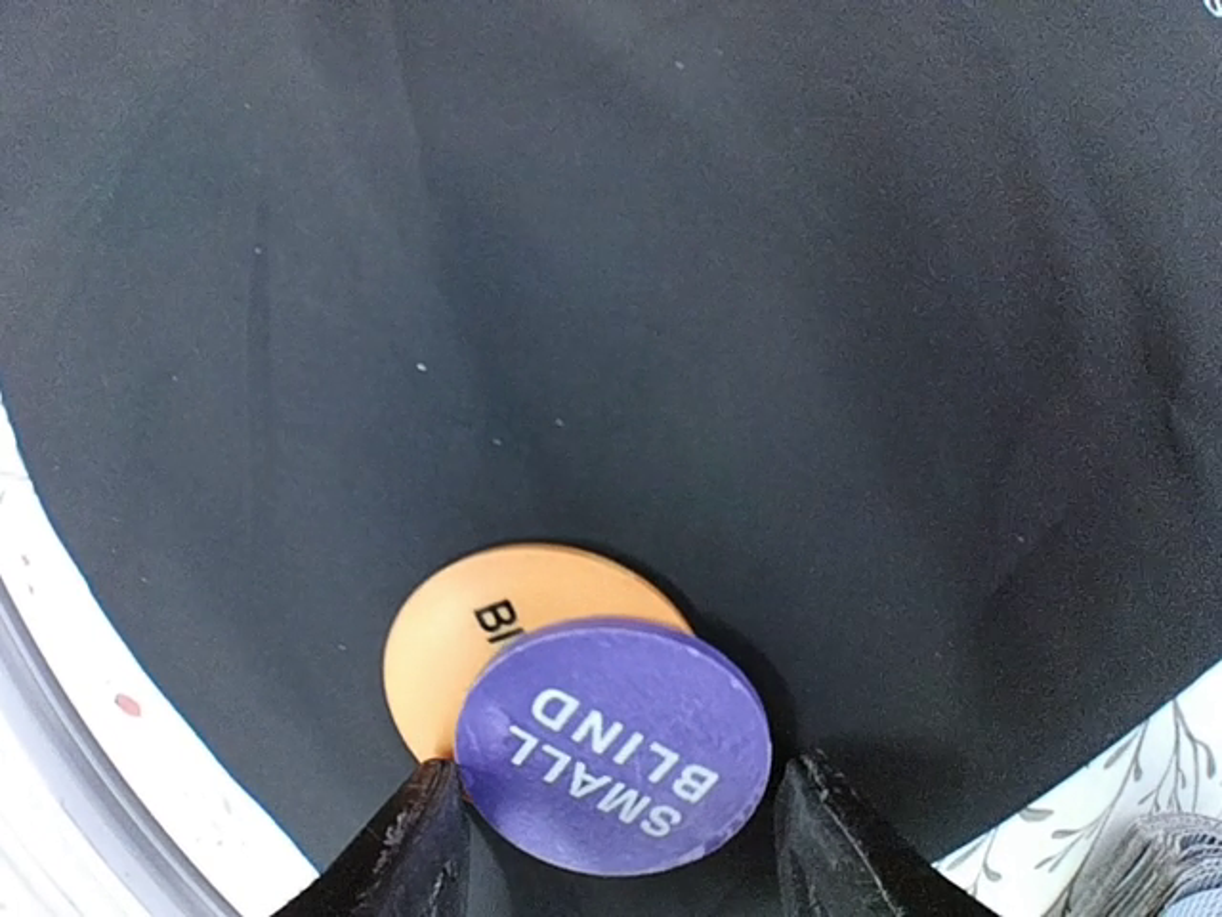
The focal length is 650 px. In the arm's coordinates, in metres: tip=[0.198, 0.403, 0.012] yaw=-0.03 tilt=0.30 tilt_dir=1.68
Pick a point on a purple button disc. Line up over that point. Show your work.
Purple button disc: pixel (613, 746)
Spot straight below the gripper: (623, 788)
Error right in the picture ≈ 0.000 m
Error up in the picture ≈ 0.015 m
Picture right, in the arm's axes = (cos(yaw), sin(yaw)) = (cos(-0.03), sin(-0.03)) = (1.000, -0.030)
Picture up, in the arm's axes = (-sin(yaw), cos(yaw)) = (0.030, 1.000)
Move = error right × picture right + error up × picture up = 0.000 × (1.000, -0.030) + 0.015 × (0.030, 1.000) = (0.000, 0.015) m
Goal = tip + move = (0.198, 0.403) + (0.000, 0.015) = (0.198, 0.418) m
Length of the move = √(0.000² + 0.015²) = 0.015 m
Already lined up (within 0.02 m)? 0.015 < 0.02, so yes
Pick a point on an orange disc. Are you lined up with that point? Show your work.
Orange disc: pixel (499, 593)
Spot straight below the gripper: (623, 788)
Error right in the picture ≈ -0.016 m
Error up in the picture ≈ 0.035 m
Picture right, in the arm's axes = (cos(yaw), sin(yaw)) = (cos(-0.03), sin(-0.03)) = (1.000, -0.030)
Picture up, in the arm's axes = (-sin(yaw), cos(yaw)) = (0.030, 1.000)
Move = error right × picture right + error up × picture up = -0.016 × (1.000, -0.030) + 0.035 × (0.030, 1.000) = (-0.015, 0.035) m
Goal = tip + move = (0.198, 0.403) + (-0.015, 0.035) = (0.183, 0.438) m
Length of the move = √((-0.015)² + 0.035²) = 0.038 m
Lined up (within 0.02 m)? 0.038 ≥ 0.02, so no
